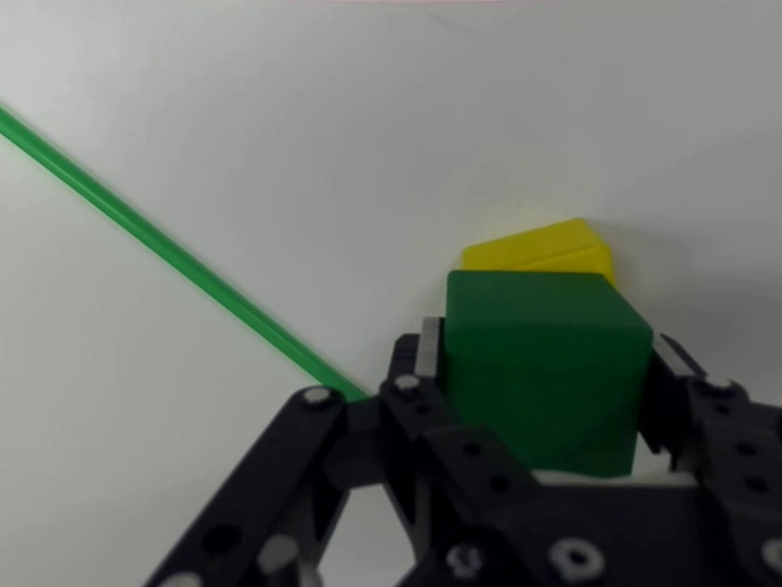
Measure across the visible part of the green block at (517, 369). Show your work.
Real size: about 5.1 cm
Endpoints: (447, 364), (642, 378)
Apparent size = sqrt((642 - 447)^2 + (378 - 364)^2) = 196 px
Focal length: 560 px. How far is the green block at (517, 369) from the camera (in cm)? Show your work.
Distance from the camera = focal length * real size / apparent size = 560 * 5.1 / 196 = 14.6 cm
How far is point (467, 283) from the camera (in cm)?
17.7
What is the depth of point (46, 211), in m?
0.244
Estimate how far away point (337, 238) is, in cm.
23.3
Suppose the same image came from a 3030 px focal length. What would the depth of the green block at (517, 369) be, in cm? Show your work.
Distance from the camera = focal length * real size / apparent size = 3030 * 5.1 / 196 = 78.8 cm
